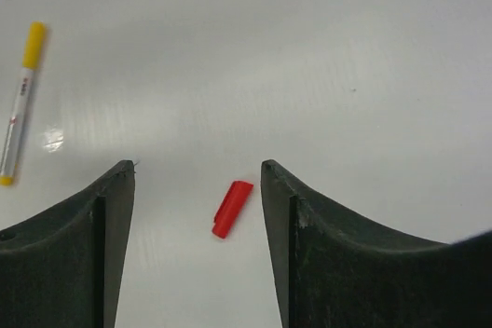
Query: Swinging the camera left or right: which one points it more at the yellow cap seen at (37, 34)?
Result: left
Query: If a crop box centered on the red cap seen at (238, 194) were slid until it was centered on the yellow cap seen at (37, 34), would it slide right or left?
Result: left
